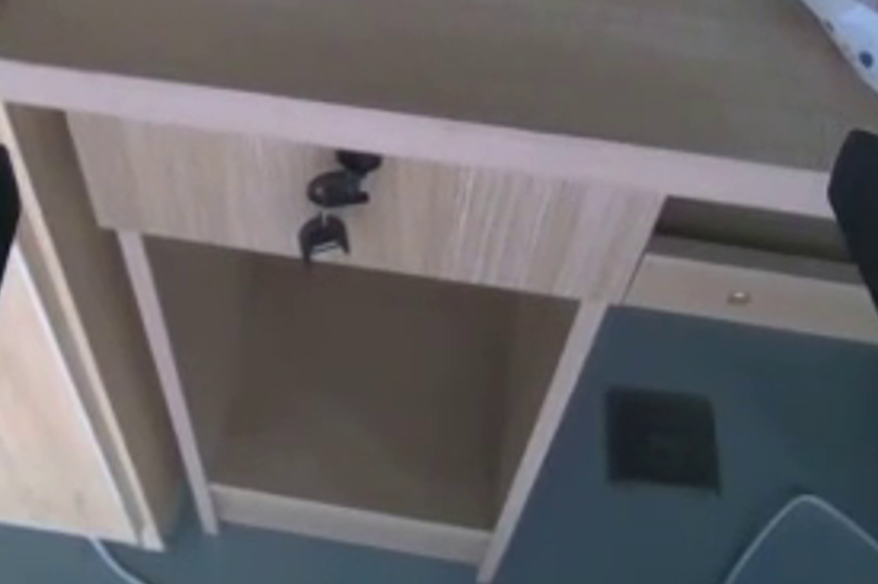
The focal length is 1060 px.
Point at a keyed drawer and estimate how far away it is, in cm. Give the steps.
Location: (483, 228)
Edge pixels: (83, 169), (639, 249)
Apparent size = sqrt((639 - 83)**2 + (249 - 169)**2) = 562 px
Real size ~ 28.3 cm
Depth = focal length * real size / apparent size = 1060 * 28.3 / 562 = 53.4 cm
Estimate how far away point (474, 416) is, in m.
0.968
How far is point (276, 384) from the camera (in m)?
0.982
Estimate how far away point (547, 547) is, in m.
1.040
